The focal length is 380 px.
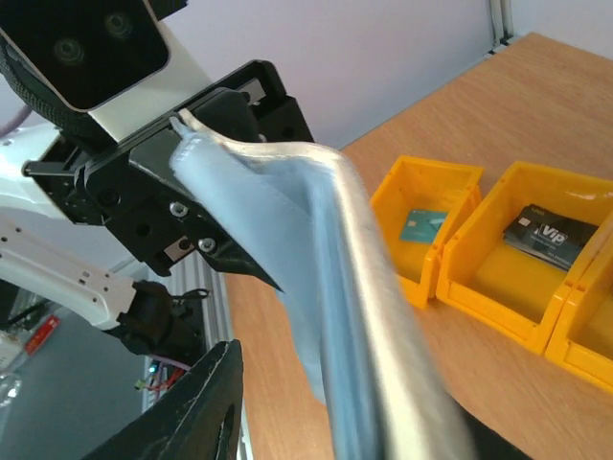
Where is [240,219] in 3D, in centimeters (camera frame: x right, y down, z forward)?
(-1.5, -0.2, 8.9)

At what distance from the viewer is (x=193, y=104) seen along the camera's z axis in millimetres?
151

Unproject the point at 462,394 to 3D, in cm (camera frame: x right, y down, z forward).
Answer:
(16.4, 17.3, 38.6)

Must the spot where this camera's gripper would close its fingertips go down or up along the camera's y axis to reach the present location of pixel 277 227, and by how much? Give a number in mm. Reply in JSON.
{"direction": "up", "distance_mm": 34}

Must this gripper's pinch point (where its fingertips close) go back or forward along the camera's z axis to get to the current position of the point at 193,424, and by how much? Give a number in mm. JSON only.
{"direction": "back", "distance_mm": 37}

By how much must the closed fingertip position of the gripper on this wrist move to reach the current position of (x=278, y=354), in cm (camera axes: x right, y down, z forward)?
(-3.6, 14.2, 42.7)

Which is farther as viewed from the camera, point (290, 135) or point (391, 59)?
point (391, 59)

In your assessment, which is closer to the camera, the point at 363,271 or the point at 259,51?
the point at 363,271

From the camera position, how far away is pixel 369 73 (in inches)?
28.29

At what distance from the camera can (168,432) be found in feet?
0.178

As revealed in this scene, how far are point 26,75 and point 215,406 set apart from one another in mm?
136

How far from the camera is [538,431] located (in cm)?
34.1

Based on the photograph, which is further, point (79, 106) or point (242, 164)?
point (79, 106)

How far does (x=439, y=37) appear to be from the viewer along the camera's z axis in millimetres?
712

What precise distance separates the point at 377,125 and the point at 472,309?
495 millimetres

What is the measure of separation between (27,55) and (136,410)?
594mm

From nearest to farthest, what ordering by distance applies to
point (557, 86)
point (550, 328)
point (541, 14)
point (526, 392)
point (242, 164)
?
point (242, 164), point (550, 328), point (526, 392), point (557, 86), point (541, 14)

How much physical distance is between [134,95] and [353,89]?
2.123 feet

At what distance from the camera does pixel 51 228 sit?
73.5cm

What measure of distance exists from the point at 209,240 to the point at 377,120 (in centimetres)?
69.3

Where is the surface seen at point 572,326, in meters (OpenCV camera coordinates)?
(0.237, 0.088, 0.329)

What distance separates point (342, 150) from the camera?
2.388 ft

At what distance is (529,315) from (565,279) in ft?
0.272

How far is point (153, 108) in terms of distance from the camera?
0.148m

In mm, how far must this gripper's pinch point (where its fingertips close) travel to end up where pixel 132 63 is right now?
118

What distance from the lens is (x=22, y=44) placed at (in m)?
0.115

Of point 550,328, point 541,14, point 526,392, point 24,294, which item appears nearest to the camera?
point 550,328
